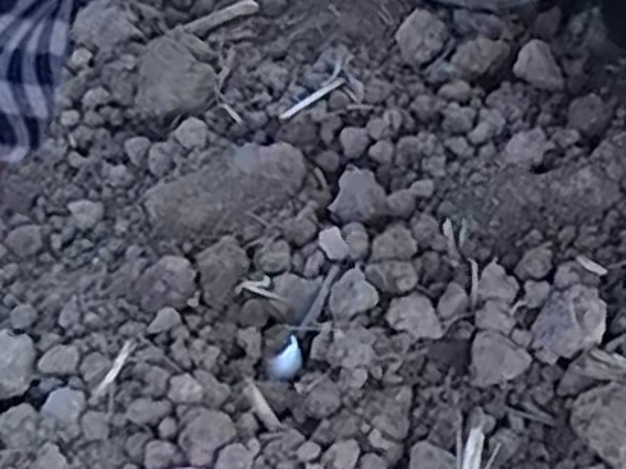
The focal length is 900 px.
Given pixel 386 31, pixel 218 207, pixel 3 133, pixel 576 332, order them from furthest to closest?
1. pixel 386 31
2. pixel 218 207
3. pixel 576 332
4. pixel 3 133

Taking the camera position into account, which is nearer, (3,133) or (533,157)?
(3,133)

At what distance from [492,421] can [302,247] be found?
0.127 metres

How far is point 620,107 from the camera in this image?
49.1 cm

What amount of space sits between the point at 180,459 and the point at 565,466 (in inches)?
6.48

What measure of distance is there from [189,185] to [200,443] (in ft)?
0.486

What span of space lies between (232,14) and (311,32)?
0.056 m

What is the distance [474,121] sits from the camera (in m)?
0.484

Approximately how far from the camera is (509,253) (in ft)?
1.459

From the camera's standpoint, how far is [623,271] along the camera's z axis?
1.400 ft

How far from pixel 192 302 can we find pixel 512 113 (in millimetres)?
203

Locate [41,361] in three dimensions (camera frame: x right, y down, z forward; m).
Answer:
(-0.123, 0.058, 0.419)

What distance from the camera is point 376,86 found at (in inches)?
19.94

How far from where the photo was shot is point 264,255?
44.8 centimetres

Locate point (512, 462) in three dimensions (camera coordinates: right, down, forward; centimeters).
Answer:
(8.7, 9.9, 38.7)

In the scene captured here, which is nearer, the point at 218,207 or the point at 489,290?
the point at 489,290

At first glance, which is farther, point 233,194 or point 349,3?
point 349,3

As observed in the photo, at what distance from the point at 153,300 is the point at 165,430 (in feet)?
0.229

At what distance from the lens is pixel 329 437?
0.383 metres

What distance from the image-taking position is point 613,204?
1.488 feet

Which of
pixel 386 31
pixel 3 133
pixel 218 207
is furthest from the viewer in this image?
pixel 386 31

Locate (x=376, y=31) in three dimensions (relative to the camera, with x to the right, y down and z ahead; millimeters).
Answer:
(39, -124, 547)

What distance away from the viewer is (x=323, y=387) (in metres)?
0.398
